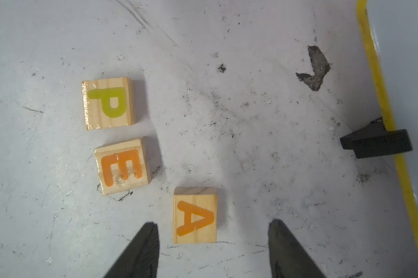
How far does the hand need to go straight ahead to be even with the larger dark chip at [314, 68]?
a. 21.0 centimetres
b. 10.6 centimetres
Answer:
b. 10.6 centimetres
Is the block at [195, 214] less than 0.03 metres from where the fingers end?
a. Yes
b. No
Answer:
b. No
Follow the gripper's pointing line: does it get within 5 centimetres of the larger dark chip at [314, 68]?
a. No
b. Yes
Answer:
a. No
